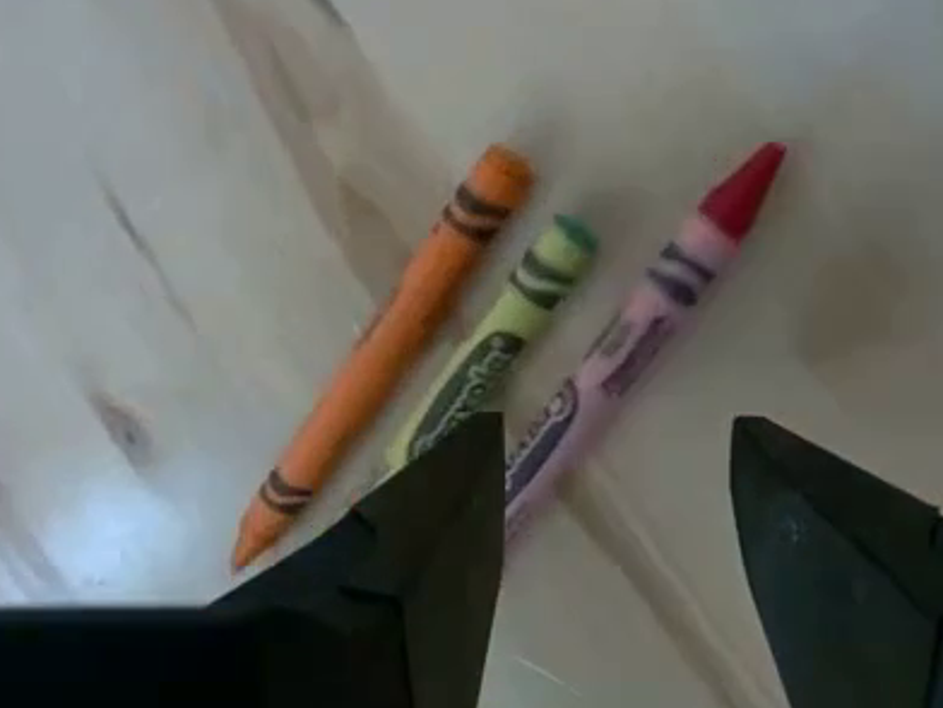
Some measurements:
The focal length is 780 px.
Q: If a divider were set up midway between the red crayon located at (641, 326) and the orange crayon located at (381, 357), which compartment would the orange crayon located at (381, 357) end up in, from the camera's view: right or left?
A: Left
Q: Suppose the orange crayon located at (381, 357) stays put and the red crayon located at (641, 326) gets nudged toward it. Seen from the camera, does the red crayon located at (641, 326) slide right or left?
A: Left
